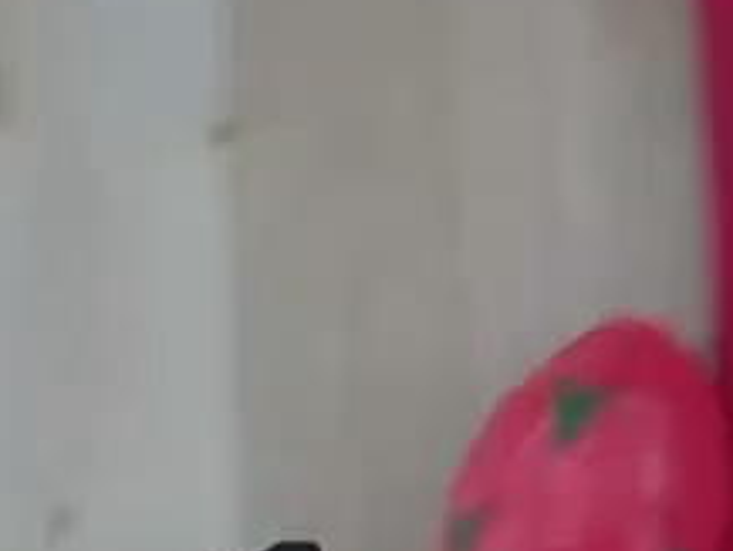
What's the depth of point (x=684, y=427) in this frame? approximately 168 millimetres
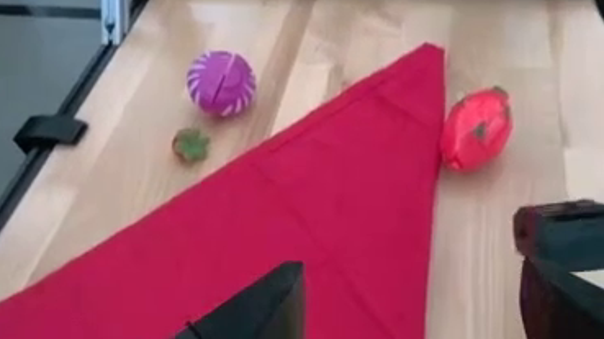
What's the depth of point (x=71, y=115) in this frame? approximately 496 millimetres
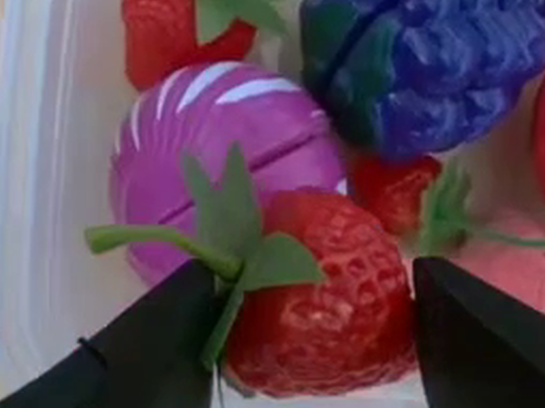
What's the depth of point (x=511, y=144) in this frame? approximately 164 millimetres
